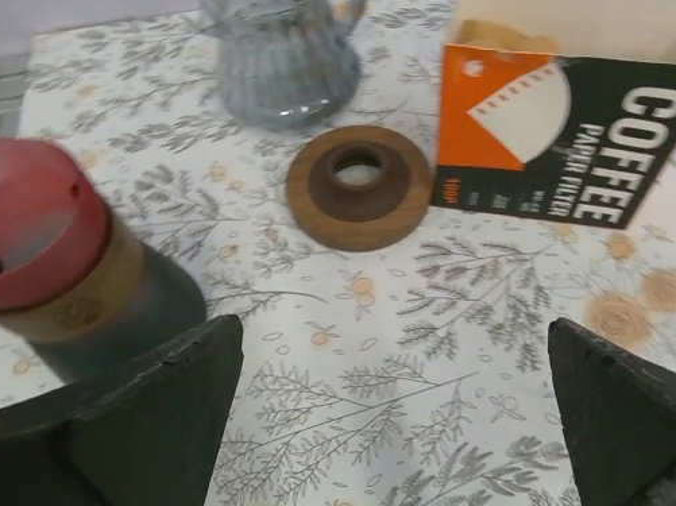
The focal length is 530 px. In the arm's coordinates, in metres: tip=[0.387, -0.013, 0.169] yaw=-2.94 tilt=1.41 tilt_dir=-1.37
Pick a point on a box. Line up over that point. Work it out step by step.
Box: at (575, 81)
Spot straight below the gripper: (400, 450)
Gap right in the picture ≈ 0.087 m
Gap up in the picture ≈ 0.152 m
Picture right, in the arm's axes = (cos(yaw), sin(yaw)) = (cos(-2.94), sin(-2.94)) = (-0.980, -0.200)
Picture up, in the arm's axes = (-sin(yaw), cos(yaw)) = (0.200, -0.980)
Move = gap right × picture right + gap up × picture up = 0.087 × (-0.980, -0.200) + 0.152 × (0.200, -0.980) = (-0.055, -0.166) m
New position = tip + move = (0.387, -0.013) + (-0.055, -0.166) = (0.332, -0.179) m
Length of the move = √((-0.055)² + (-0.166)²) = 0.175 m
Lined up to begin with (within 0.02 m)? 0.175 ≥ 0.02, so no
